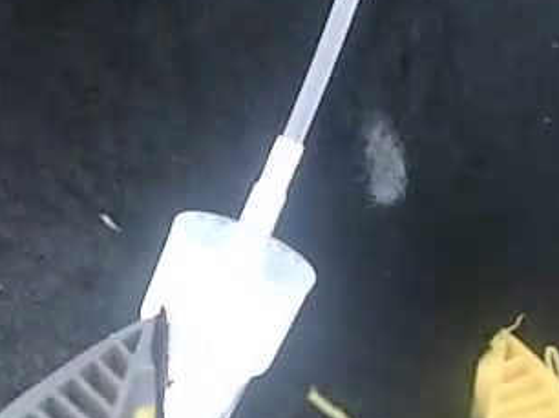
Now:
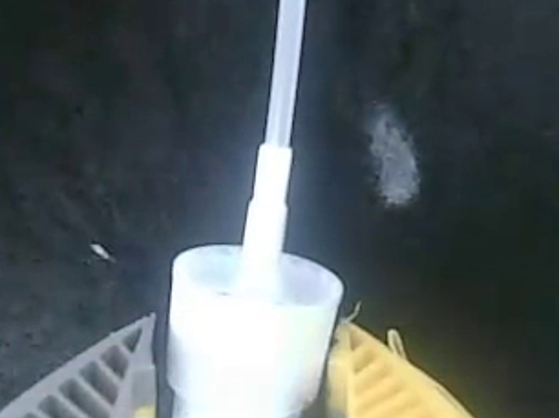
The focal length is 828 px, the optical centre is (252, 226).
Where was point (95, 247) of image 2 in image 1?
[104, 217]
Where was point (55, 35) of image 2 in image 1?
[84, 19]
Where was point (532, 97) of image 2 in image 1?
[513, 119]
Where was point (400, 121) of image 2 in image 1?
[394, 129]
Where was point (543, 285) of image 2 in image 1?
[505, 287]
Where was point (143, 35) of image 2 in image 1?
[166, 27]
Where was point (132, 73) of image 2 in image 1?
[152, 61]
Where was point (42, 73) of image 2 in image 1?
[69, 53]
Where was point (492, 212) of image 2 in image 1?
[467, 218]
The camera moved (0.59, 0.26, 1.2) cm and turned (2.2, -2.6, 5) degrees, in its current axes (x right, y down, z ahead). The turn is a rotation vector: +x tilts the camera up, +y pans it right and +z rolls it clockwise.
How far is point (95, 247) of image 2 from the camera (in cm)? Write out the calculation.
In image 1: (104, 217)
Lens distortion: small
Without the rotation = (104, 217) rotated by (-2.2, 2.6, -5) degrees = (144, 260)
Parallax in x = 144 - 95 = 49 px
Pixels from centre = 144 - 252 = -108 px
Depth = (focal length * move right - pixels from centre * move ahead) / parallax = (828 * 0.59 - (-108) * 1.2) / 49 = (488.52 - (-129.6)) / 49 = 618.12 / 49 = 12.6 cm
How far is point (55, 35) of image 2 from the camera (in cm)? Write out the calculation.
In image 1: (84, 19)
Lens distortion: small
Without the rotation = (84, 19) rotated by (-2.2, 2.6, -5) degrees = (108, 68)
Parallax in x = 108 - 55 = 53 px
Pixels from centre = 108 - 252 = -144 px
Depth = (focal length * move right - pixels from centre * move ahead) / parallax = (828 * 0.59 - (-144) * 1.2) / 53 = (488.52 - (-172.8)) / 53 = 661.32 / 53 = 12.5 cm
